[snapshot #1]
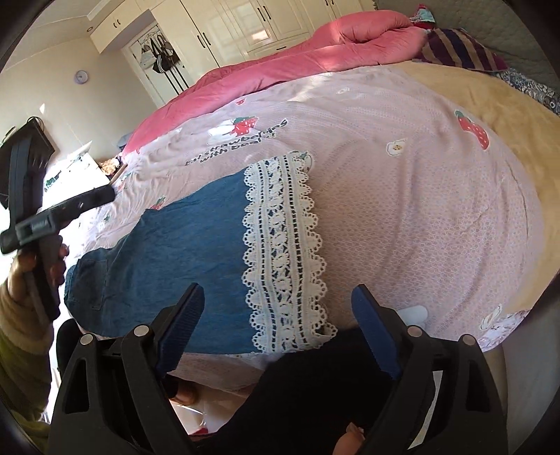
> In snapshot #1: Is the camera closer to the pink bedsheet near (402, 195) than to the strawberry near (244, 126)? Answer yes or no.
Yes.
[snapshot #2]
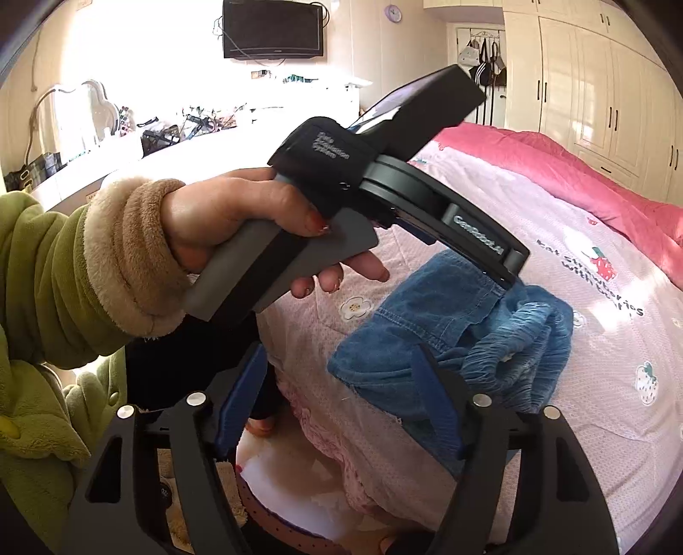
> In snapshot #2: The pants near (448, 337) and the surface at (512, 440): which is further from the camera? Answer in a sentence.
Depth comparison of the pants near (448, 337) and the surface at (512, 440): the farther is the pants near (448, 337).
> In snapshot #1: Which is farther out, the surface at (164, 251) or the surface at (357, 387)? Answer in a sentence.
Depth comparison of the surface at (164, 251) and the surface at (357, 387): the farther is the surface at (164, 251).
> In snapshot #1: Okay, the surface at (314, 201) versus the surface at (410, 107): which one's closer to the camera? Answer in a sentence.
Of the surface at (410, 107) and the surface at (314, 201), the one nearer the lens is the surface at (314, 201).
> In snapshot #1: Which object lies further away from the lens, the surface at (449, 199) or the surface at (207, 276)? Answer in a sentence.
Of the surface at (449, 199) and the surface at (207, 276), the camera is farther from the surface at (207, 276).
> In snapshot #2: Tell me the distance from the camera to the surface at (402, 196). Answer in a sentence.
Seen from the camera, the surface at (402, 196) lies at a depth of 10.5 cm.
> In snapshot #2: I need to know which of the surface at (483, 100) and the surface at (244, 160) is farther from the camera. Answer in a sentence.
Ranking the surface at (483, 100) and the surface at (244, 160) by depth, the farther comes out as the surface at (244, 160).
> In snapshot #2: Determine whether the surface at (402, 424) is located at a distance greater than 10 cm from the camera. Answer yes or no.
Yes.
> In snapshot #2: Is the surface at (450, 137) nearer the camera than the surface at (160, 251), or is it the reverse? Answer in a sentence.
Of the surface at (450, 137) and the surface at (160, 251), the one in front from the camera's view is the surface at (160, 251).
